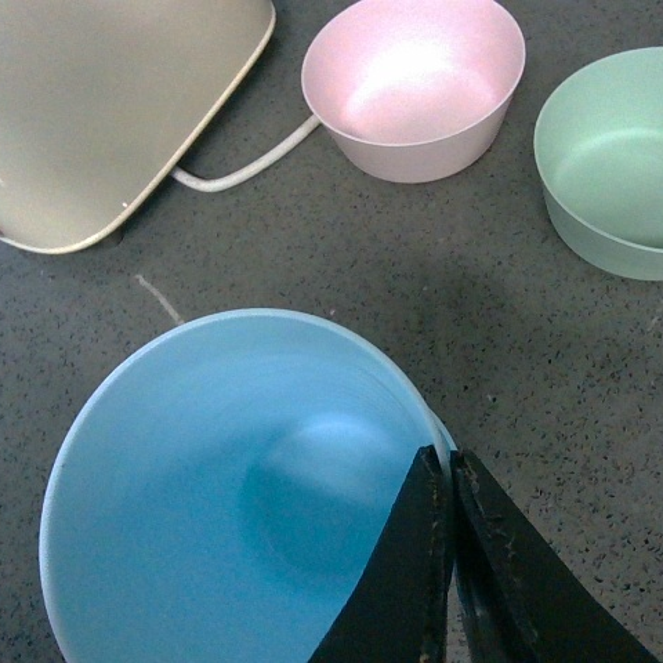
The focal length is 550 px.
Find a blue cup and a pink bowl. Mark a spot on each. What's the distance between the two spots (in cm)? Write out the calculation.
Blue cup: pixel (228, 475), depth ≈ 15.6 cm
Pink bowl: pixel (412, 79), depth ≈ 32.8 cm
Offset across the image ≈ 20.4 cm
Depth offset = 32.8 - 15.6 = 17.2 cm
Straight-line distance = √(offset across the image² + depth offset²) = √(20.4² + 17.2²) = 26.7 cm
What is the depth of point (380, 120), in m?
0.33
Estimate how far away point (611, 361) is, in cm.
25.3
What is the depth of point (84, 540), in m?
0.11
